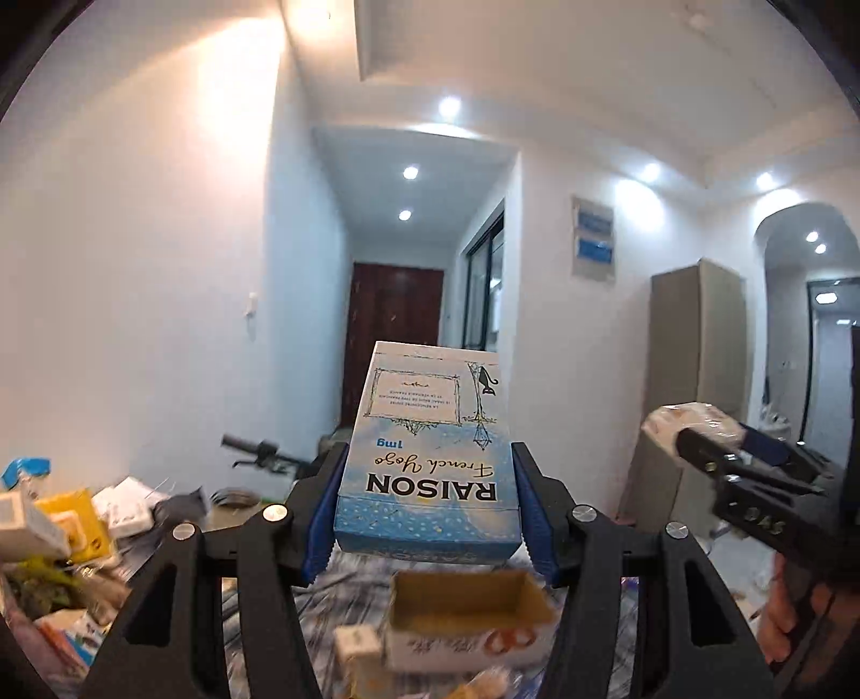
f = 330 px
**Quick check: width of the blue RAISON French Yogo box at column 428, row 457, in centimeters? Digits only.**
5.2

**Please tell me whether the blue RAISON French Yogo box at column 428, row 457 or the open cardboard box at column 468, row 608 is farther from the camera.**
open cardboard box

